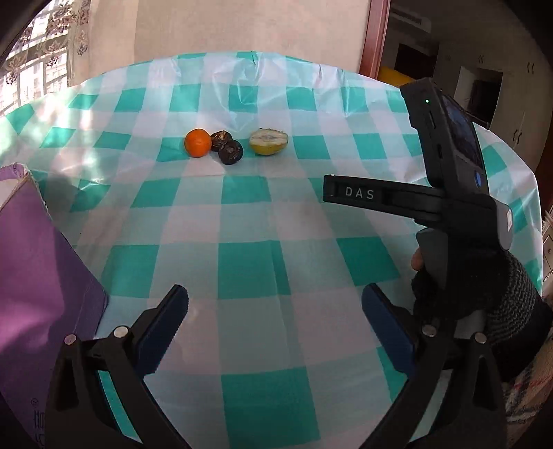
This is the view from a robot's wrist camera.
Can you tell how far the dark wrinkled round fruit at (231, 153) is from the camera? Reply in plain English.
About 28.4 centimetres.
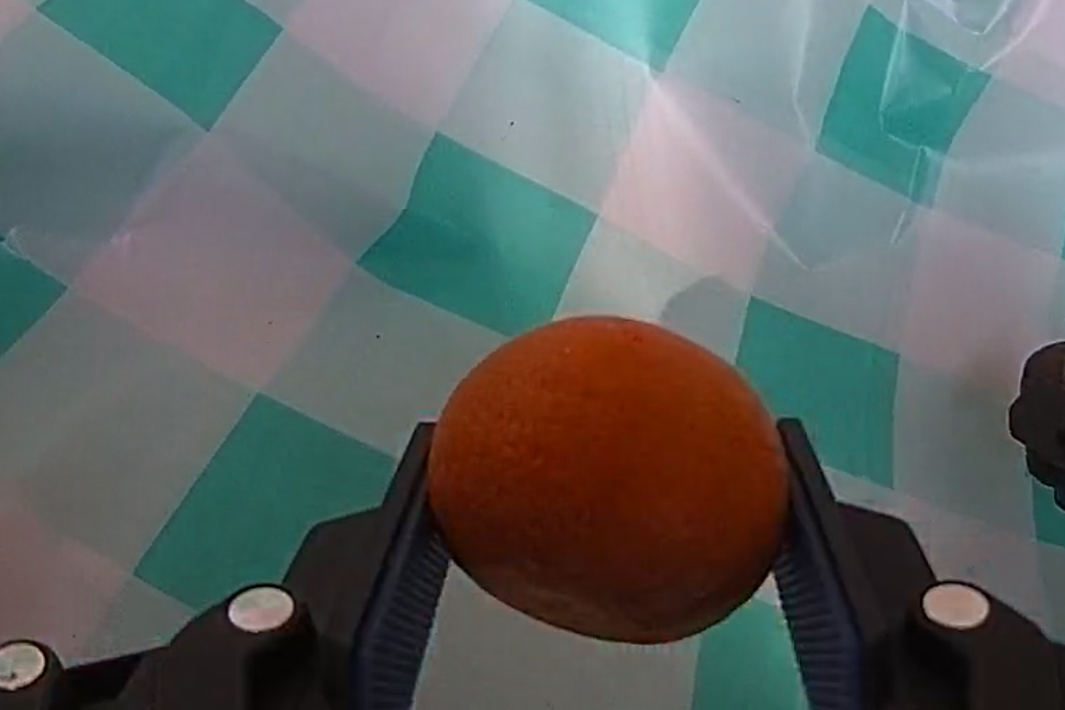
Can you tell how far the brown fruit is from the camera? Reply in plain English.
About 9.1 centimetres.
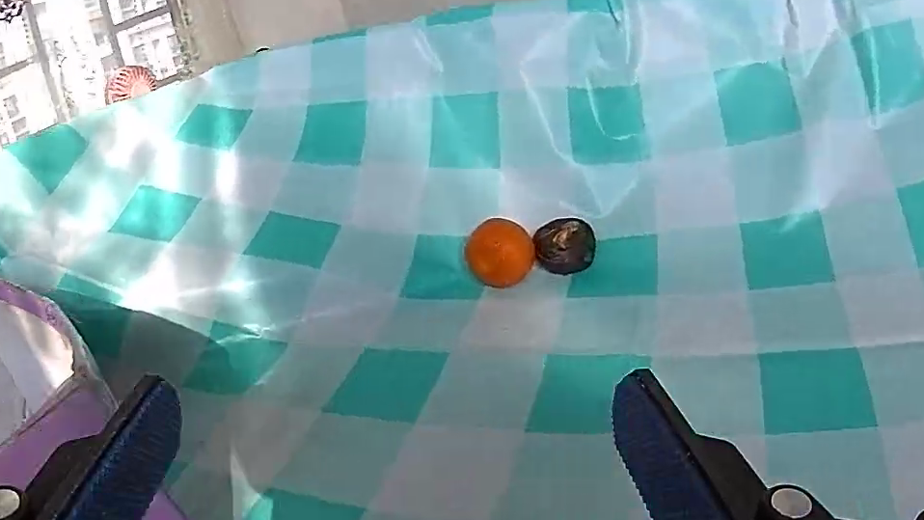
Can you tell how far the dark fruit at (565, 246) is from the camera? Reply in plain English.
About 36.6 centimetres.
